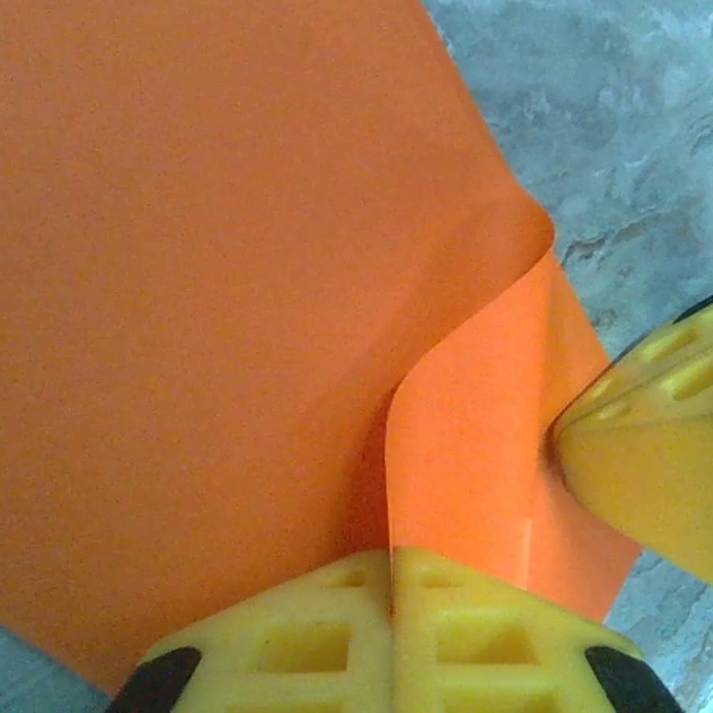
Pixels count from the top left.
(1) Report the horizontal and vertical correction that brings the gripper in line with the orange paper at x=186, y=211. Answer in a sentence.
Solution: Translate 2.6 cm to the left and 5.4 cm up.
(2) how far in front of the tool tip is the orange paper at x=186, y=211, along the approach
Tell me briefly.
Solution: 0.8 cm forward.
